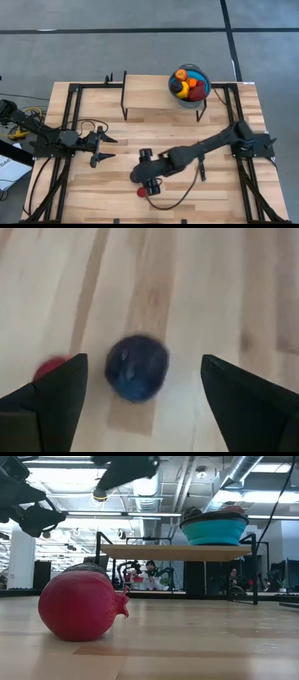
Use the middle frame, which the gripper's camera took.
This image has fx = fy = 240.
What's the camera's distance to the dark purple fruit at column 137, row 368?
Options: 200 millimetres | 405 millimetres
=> 200 millimetres
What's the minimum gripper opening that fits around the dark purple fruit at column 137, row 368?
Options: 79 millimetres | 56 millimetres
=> 56 millimetres
